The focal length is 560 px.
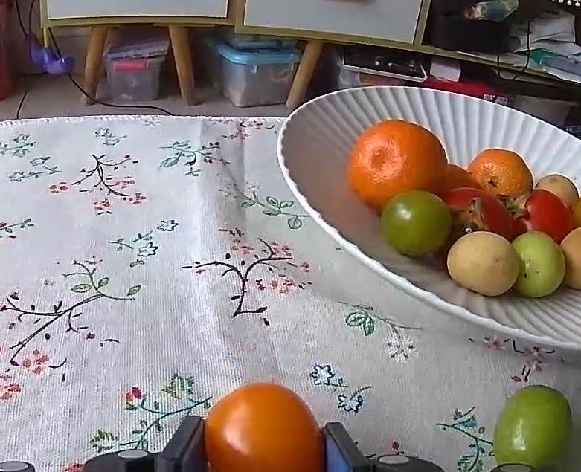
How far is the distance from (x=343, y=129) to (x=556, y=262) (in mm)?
124

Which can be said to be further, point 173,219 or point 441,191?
point 173,219

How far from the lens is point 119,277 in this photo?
8.50 inches

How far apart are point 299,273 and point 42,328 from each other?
10.4 centimetres

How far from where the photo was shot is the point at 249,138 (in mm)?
325

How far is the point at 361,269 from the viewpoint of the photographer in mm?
234

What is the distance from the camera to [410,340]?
0.666ft

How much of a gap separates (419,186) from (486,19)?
1.01 meters

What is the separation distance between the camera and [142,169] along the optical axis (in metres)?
0.28

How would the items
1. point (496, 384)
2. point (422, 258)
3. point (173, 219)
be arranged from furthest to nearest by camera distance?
point (173, 219)
point (422, 258)
point (496, 384)

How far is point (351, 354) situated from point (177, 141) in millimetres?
170

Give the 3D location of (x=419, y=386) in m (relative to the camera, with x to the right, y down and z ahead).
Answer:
(0.047, 0.053, 0.189)

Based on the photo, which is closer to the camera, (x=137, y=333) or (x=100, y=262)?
(x=137, y=333)

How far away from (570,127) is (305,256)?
1.26m

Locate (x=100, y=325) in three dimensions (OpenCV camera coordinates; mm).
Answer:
(-70, 32, 194)

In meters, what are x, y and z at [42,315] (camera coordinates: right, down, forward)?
(-0.094, 0.028, 0.194)

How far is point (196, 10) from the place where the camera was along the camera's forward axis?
0.99m

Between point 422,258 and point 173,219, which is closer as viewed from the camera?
point 422,258

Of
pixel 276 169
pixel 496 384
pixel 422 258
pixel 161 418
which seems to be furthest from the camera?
pixel 276 169

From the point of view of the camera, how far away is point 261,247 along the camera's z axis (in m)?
0.24

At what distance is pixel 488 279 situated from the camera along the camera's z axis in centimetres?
19.4

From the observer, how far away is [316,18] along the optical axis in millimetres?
1039
